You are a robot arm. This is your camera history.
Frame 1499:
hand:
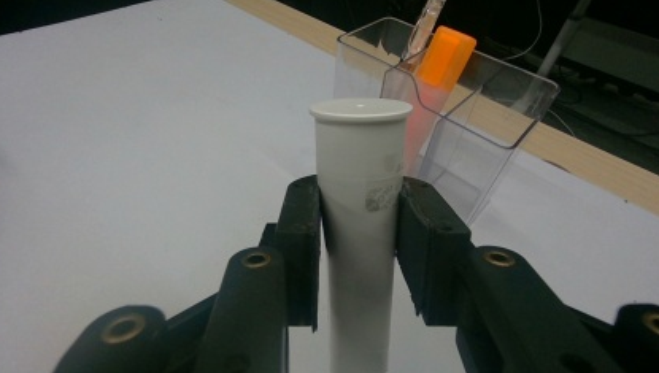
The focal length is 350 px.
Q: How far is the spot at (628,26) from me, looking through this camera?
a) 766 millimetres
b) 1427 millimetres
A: b
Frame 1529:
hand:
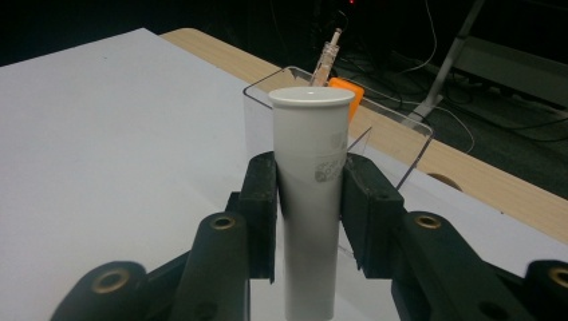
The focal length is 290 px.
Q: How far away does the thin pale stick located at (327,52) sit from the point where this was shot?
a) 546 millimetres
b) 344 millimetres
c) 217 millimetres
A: c
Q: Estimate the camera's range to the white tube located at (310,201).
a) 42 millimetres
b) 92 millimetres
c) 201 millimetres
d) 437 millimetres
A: b
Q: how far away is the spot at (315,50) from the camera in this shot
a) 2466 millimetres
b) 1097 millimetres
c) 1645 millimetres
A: c
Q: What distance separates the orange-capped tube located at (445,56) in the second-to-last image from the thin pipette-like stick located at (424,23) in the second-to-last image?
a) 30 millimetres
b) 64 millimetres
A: a
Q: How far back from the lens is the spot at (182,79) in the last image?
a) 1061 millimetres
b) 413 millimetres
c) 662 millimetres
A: b
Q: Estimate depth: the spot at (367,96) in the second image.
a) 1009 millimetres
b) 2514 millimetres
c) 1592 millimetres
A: c
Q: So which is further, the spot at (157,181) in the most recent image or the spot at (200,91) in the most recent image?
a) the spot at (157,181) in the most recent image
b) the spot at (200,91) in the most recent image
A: b
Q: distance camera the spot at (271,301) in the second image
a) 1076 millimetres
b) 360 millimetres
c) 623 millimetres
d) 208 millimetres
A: d
